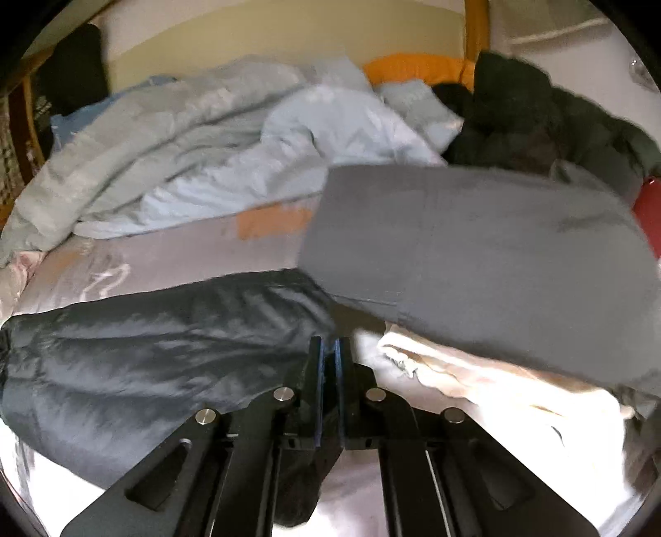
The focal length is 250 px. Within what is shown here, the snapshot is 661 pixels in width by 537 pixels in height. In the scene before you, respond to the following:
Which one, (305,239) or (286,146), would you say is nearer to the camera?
(305,239)

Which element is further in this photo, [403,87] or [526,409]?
[403,87]

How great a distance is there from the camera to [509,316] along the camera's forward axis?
0.097m

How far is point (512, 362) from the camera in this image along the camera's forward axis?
0.103 meters

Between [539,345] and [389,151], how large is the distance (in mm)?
405

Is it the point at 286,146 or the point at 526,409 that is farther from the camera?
the point at 286,146

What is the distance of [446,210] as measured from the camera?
13.4 centimetres

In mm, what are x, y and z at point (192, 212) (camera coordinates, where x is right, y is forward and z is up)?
(-232, 382, 113)

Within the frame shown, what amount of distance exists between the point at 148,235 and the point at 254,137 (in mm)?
326

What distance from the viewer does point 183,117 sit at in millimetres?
421

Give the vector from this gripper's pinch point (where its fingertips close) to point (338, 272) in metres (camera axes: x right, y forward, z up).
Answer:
(0.004, 0.008, 0.040)

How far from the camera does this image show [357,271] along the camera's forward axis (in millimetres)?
133

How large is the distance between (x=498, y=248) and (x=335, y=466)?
0.176 m

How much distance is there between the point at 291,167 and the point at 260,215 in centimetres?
10.0

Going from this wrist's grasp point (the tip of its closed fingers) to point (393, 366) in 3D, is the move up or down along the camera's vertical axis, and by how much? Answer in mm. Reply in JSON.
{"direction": "down", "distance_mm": 35}

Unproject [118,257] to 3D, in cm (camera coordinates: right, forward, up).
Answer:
(-39.5, 35.8, 4.0)

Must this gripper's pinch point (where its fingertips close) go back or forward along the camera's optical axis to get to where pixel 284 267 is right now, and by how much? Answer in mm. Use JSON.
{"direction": "forward", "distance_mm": 168}

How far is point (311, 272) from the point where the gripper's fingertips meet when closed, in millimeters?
44

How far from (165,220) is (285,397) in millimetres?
447

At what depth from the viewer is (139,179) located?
424 millimetres

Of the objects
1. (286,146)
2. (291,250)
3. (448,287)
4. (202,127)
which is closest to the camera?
(448,287)

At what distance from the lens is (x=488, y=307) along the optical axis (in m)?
0.104

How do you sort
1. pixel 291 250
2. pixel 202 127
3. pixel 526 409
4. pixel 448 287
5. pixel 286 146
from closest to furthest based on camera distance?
pixel 448 287 → pixel 526 409 → pixel 291 250 → pixel 286 146 → pixel 202 127

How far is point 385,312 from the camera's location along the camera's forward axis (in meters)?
0.131

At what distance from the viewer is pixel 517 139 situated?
0.284m

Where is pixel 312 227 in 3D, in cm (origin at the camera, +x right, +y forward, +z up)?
(-1.0, 15.1, 3.1)

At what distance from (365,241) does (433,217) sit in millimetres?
42
